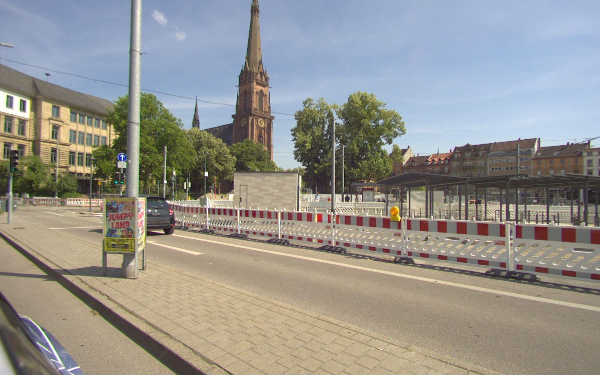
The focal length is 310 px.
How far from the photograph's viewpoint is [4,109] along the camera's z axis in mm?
53713

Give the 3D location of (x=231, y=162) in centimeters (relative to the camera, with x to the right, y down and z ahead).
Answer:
(-1499, -550, 7300)

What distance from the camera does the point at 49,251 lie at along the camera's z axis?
7494 mm

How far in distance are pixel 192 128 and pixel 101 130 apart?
20961mm

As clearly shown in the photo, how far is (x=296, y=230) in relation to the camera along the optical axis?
15.9m

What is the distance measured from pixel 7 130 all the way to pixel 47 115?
6.83m

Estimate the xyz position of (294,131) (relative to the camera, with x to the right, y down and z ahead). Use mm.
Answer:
(-196, -10889, 63389)

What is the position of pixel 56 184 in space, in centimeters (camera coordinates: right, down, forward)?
(-3833, -27, 5002)

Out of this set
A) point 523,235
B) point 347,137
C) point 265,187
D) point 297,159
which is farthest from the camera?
point 297,159

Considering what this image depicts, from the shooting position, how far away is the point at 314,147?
57.6 meters

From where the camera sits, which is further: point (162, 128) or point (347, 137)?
point (162, 128)

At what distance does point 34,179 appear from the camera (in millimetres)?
50914

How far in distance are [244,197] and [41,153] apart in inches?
2396

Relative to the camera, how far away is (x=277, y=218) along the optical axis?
10.6 m

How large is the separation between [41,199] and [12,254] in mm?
51194

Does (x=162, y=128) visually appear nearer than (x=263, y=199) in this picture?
No

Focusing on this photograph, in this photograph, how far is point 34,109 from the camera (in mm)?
59043

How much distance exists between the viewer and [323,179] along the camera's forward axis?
64508mm

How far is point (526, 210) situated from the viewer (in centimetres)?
2116

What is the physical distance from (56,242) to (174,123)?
5790 cm

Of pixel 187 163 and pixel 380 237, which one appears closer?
pixel 380 237

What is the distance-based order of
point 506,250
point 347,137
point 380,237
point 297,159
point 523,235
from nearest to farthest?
point 523,235
point 506,250
point 380,237
point 347,137
point 297,159

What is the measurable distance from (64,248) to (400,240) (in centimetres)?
988
